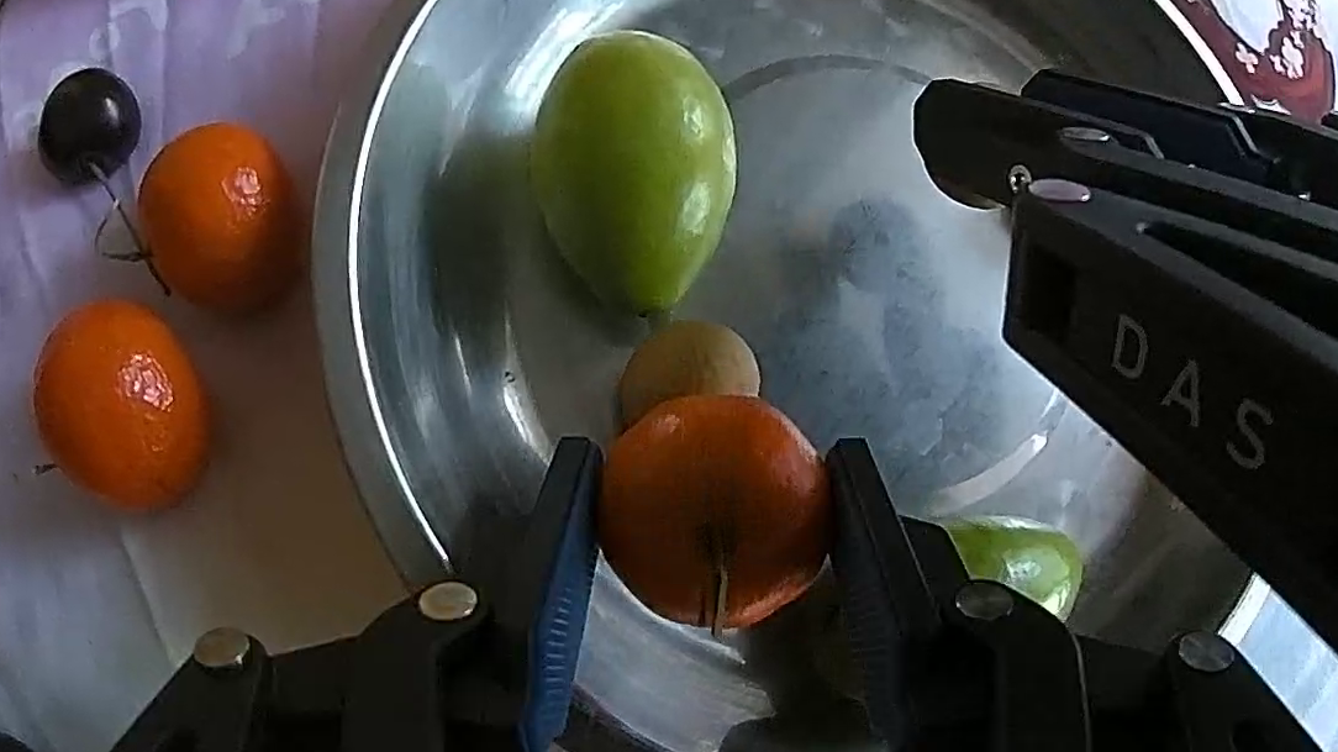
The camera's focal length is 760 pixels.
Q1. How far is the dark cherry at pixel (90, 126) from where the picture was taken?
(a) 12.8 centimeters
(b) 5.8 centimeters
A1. (a) 12.8 centimeters

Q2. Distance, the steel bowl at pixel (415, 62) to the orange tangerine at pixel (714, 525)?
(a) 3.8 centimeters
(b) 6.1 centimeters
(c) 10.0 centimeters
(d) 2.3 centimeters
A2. (c) 10.0 centimeters

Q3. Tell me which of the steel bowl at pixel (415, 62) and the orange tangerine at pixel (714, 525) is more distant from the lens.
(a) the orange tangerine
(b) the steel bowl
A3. (b) the steel bowl

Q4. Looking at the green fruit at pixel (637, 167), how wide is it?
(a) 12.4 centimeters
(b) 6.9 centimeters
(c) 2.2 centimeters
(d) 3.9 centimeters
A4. (d) 3.9 centimeters

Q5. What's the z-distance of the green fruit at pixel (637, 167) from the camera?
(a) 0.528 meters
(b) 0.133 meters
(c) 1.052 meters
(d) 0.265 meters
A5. (b) 0.133 meters

